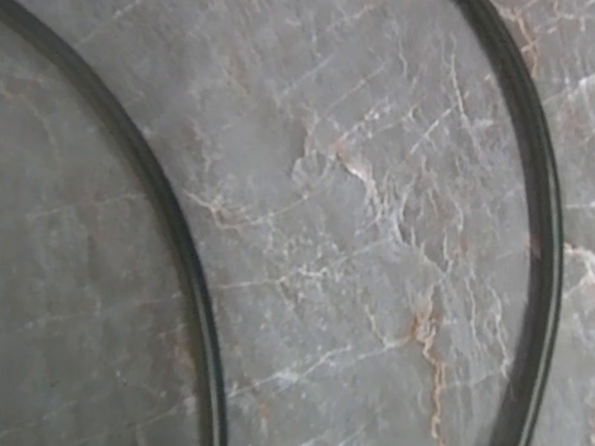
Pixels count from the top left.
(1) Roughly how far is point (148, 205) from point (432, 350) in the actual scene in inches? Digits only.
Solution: 2
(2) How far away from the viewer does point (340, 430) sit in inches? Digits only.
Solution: 4
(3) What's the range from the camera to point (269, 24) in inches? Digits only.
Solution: 4
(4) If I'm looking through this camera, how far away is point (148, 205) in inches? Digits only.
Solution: 4
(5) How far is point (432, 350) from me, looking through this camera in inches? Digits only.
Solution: 4
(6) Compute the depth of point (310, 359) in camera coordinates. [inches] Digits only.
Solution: 4
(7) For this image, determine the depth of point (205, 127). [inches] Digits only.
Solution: 4
